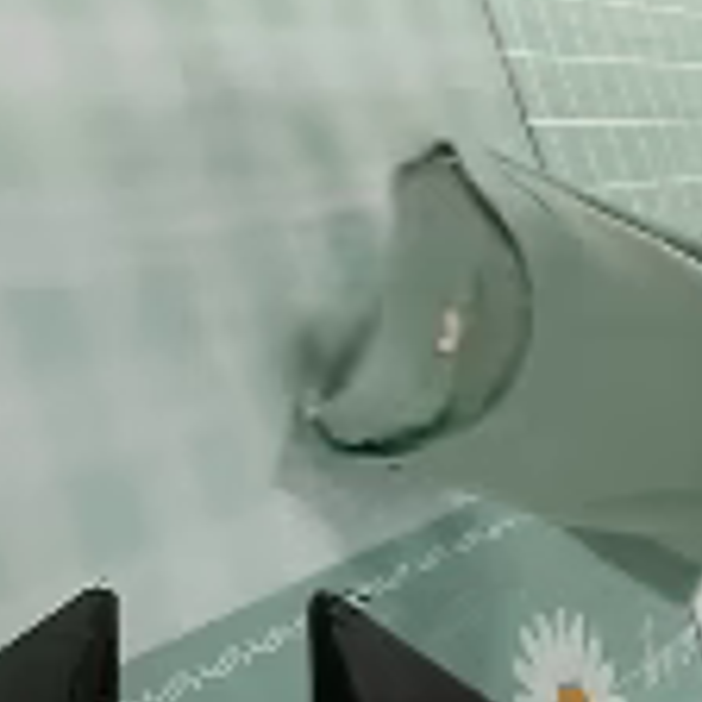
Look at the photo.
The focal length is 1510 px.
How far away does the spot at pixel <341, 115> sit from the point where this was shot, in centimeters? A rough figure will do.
82 centimeters.

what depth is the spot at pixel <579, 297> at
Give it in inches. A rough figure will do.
24 inches.

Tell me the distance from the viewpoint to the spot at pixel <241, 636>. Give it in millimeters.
635 millimeters.

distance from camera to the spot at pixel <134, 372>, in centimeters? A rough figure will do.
63 centimeters.

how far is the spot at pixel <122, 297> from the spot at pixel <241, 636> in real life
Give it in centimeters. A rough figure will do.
15 centimeters.

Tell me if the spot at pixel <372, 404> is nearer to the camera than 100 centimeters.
Yes.

